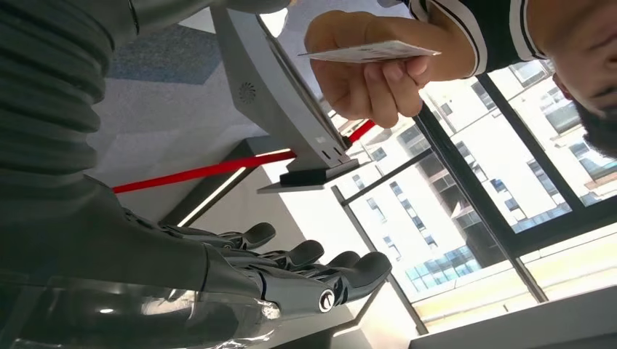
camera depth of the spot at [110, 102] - 173 cm
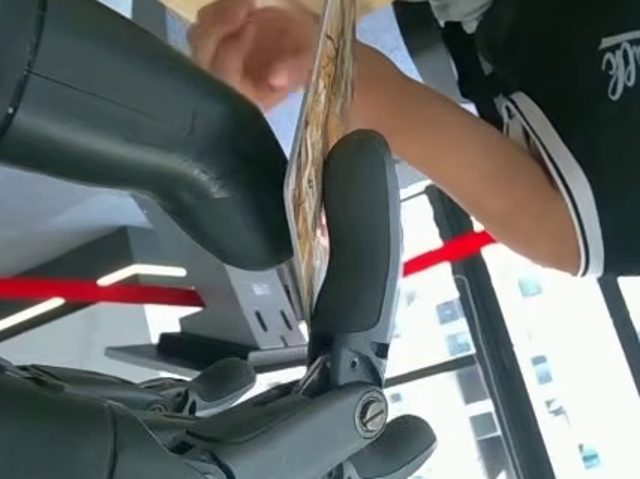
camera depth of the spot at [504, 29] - 91 cm
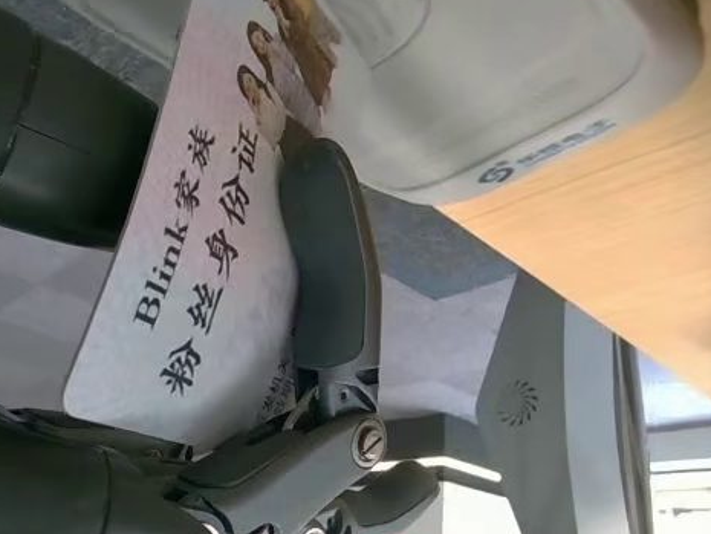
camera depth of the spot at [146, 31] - 14 cm
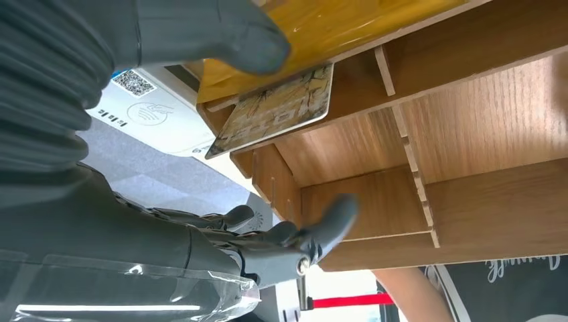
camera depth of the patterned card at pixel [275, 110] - 12 cm
